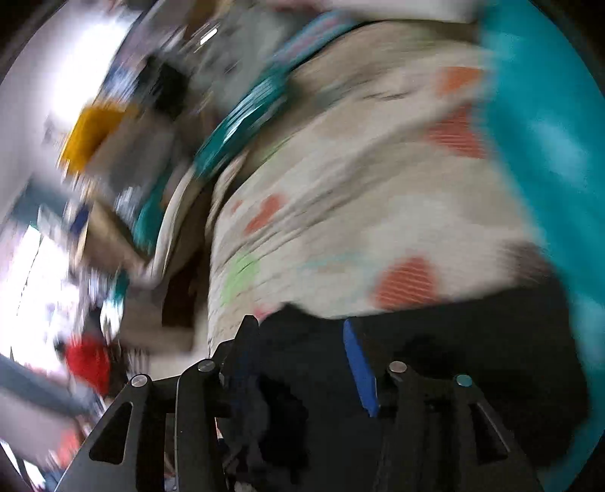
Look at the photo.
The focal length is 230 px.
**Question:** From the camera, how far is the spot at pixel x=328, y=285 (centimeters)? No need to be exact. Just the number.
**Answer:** 21

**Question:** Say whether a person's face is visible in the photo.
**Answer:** No, none is visible.

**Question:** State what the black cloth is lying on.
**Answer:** The black cloth is lying on a cream-coloured patterned fabric.

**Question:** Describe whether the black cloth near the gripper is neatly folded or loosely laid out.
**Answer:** Loosely laid out

